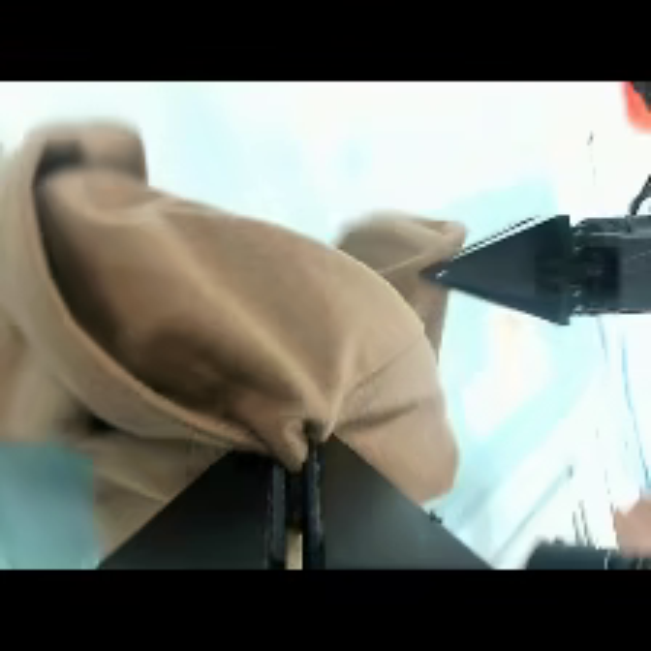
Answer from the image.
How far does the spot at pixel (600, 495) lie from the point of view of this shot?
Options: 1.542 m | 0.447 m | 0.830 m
0.830 m
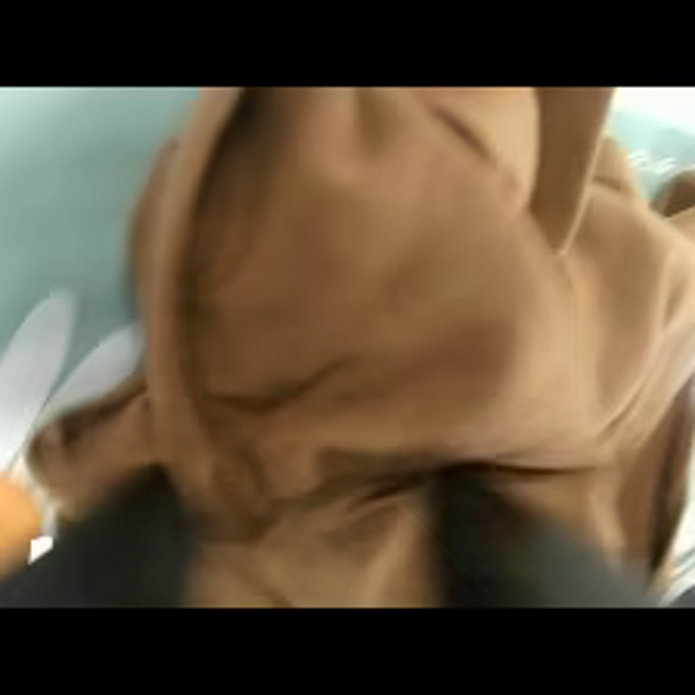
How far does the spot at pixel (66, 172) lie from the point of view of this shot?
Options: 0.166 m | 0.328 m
0.166 m
